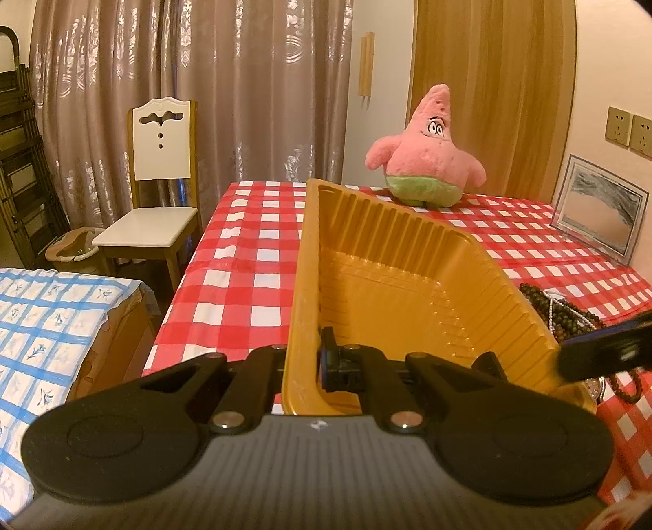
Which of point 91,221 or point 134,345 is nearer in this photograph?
point 134,345

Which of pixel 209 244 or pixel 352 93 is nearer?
pixel 209 244

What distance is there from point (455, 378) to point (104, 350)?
75.1 centimetres

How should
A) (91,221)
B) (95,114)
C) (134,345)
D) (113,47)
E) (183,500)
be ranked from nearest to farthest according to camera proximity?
(183,500), (134,345), (113,47), (95,114), (91,221)

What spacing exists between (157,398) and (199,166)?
1481 millimetres

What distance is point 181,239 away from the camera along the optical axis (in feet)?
3.757

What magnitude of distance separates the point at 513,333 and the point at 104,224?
188.8cm

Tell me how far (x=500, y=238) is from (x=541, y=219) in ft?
0.744

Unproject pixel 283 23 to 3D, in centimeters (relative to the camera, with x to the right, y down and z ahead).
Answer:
(-15.5, -105.4, 105.6)

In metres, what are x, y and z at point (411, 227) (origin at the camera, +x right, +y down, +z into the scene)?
(0.101, -0.033, 0.318)

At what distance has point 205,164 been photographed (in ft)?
4.463

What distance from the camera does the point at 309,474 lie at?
0.143 feet

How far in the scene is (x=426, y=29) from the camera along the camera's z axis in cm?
45.5

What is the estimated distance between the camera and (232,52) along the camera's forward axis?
1106 mm

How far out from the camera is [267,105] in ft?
4.200

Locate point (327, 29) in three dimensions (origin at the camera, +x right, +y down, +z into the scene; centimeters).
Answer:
(4.0, -103.8, 109.8)

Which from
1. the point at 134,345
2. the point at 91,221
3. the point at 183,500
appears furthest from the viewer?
the point at 91,221

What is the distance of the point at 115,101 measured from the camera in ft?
3.664

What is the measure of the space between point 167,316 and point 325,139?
127.3cm

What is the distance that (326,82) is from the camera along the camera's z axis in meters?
1.228

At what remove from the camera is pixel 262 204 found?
0.499 metres

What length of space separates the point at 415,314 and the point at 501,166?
1.891ft

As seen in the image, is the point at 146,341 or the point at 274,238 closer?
the point at 274,238
